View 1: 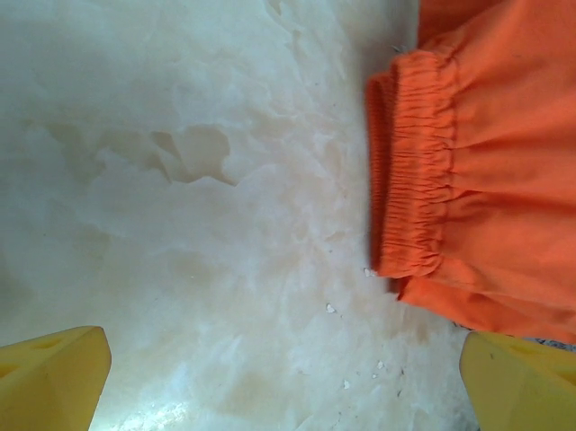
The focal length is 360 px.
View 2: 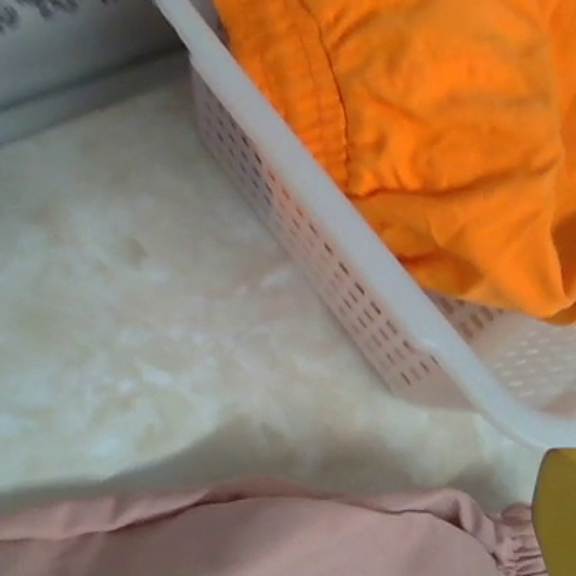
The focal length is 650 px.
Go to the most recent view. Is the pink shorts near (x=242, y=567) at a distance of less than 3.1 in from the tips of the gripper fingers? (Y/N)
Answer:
N
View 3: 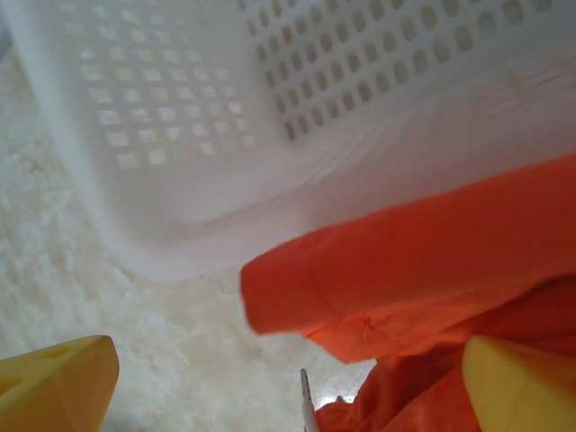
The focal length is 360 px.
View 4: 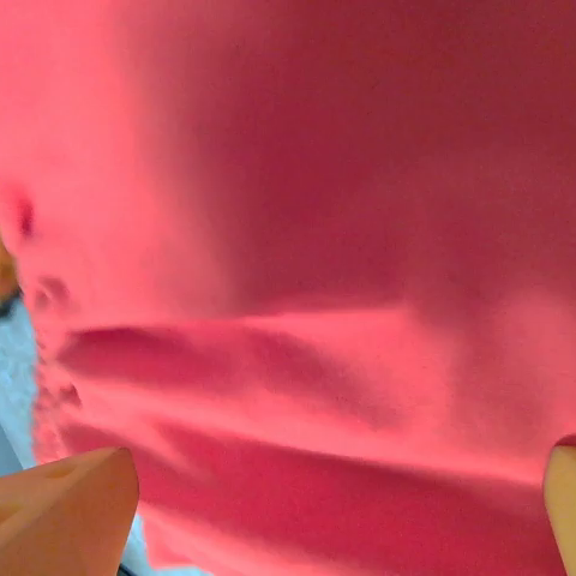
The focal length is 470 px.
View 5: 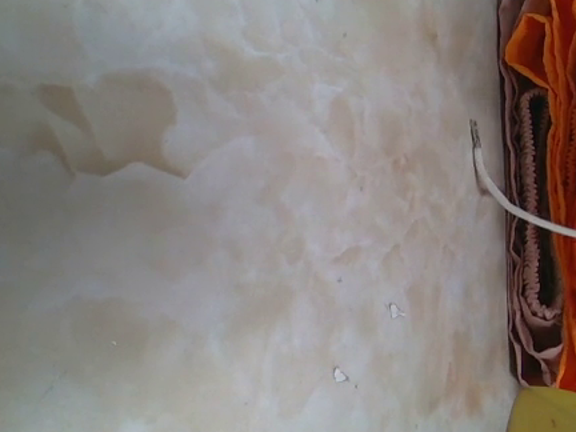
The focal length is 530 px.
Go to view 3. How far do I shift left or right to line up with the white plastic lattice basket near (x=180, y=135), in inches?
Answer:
left: 2.0 in
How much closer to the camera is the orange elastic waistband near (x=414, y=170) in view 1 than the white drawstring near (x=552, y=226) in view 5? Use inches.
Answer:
3.1 in
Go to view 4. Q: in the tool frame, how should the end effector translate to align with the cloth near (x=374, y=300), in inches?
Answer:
right: 0.3 in and up: 1.1 in
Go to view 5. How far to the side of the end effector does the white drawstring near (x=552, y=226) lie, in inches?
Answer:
right: 7.5 in
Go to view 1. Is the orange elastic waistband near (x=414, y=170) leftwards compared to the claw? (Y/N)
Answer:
N
